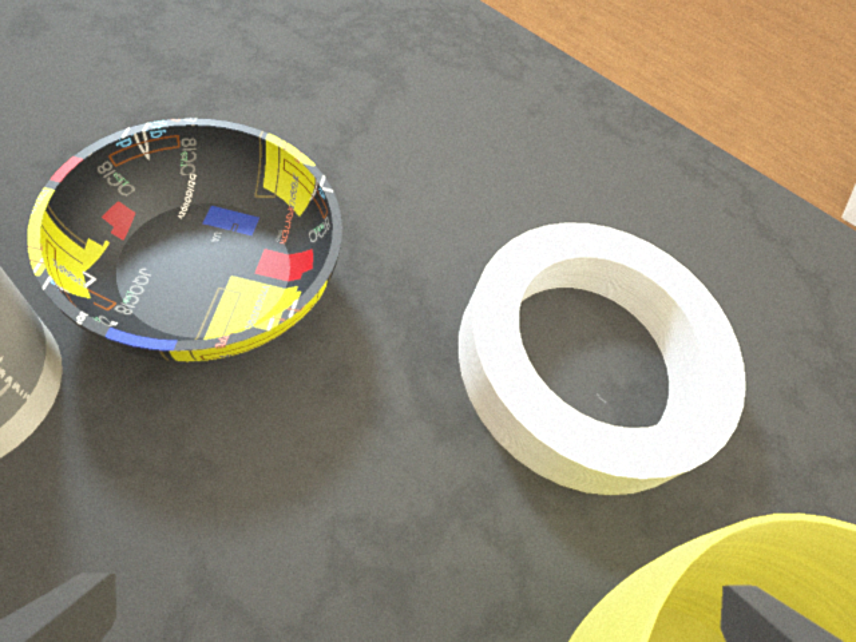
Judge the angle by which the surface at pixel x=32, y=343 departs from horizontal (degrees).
90 degrees
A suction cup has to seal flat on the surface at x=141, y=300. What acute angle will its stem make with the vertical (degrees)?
0 degrees
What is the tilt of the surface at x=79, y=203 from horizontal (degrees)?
67 degrees
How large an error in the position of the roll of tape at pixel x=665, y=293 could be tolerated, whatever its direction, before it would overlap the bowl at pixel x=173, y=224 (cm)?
5.4 centimetres
